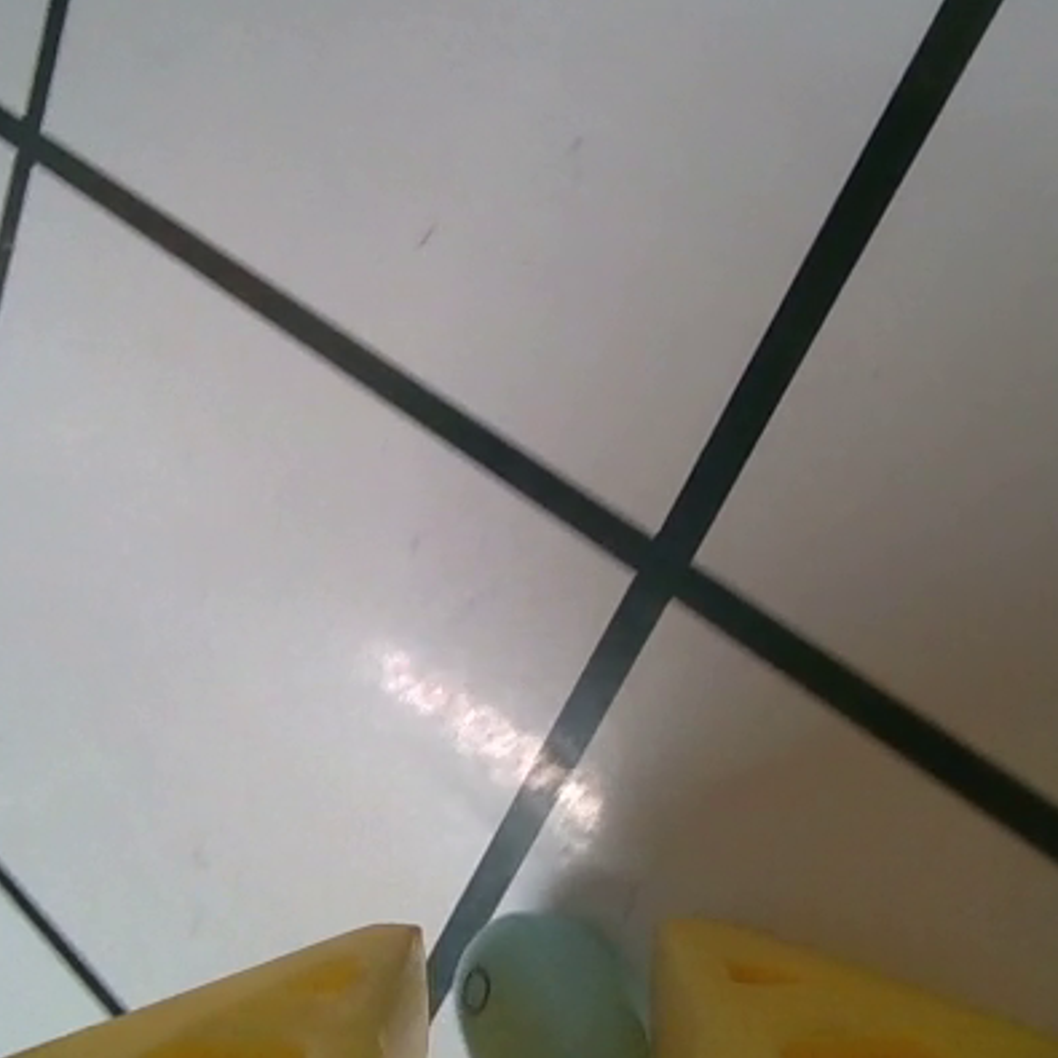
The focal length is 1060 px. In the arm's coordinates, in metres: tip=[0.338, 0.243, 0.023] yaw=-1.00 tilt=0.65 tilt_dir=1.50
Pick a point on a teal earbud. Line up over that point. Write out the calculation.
Teal earbud: pixel (553, 1029)
Going straight down, the gripper lands at: (559, 962)
Offset right in the image: about 0.000 m
Offset up in the image: about -0.005 m
Image right, in the arm's axes = (cos(yaw), sin(yaw)) = (cos(-1.00), sin(-1.00)) = (0.540, -0.841)
Image up, in the arm's axes = (-sin(yaw), cos(yaw)) = (0.841, 0.540)
Move = offset right * image right + offset up * image up = 0.000 * (0.540, -0.841) + (-0.005) * (0.841, 0.540) = (-0.004, -0.003) m
Target = tip + move = (0.338, 0.243) + (-0.004, -0.003) = (0.334, 0.240) m
Length of the move = sqrt((-0.004)^2 + (-0.003)^2) = 0.005 m
Already lined up (within 0.02 m)? 0.005 < 0.02, so yes
